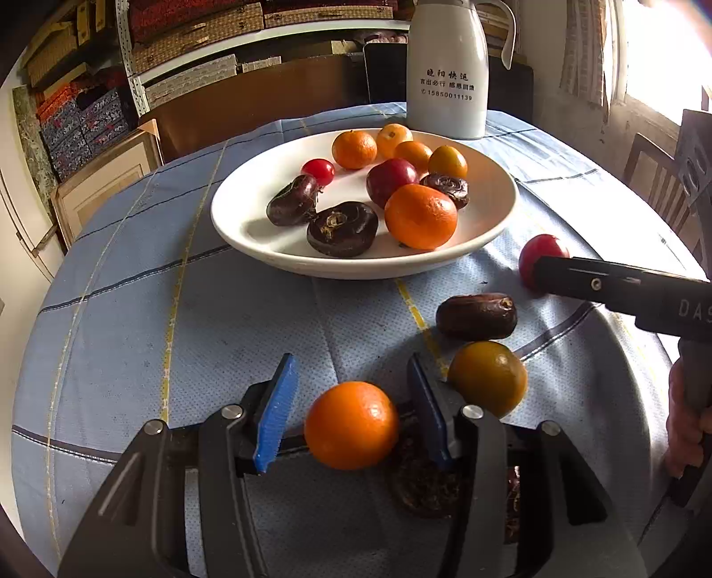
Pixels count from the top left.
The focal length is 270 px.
(1) Say whether the white jug at pixel column 448, row 70 sits closer to the lens than pixel column 196, row 234 does.
Solution: no
(2) What's the depth of pixel column 462, row 128 in this frame in millimeters?
Solution: 344 millimeters
(3) I'd like the distance from the camera to the brown date at pixel column 475, row 316. Answer in millimeters.
Solution: 116 millimeters
(4) how far away is pixel column 457, row 121 from the camera in this shot
Answer in millimeters.
Solution: 337 millimeters
(5) Camera distance of the yellow-green fruit at pixel column 487, row 379 in millimeters?
Solution: 93 millimeters
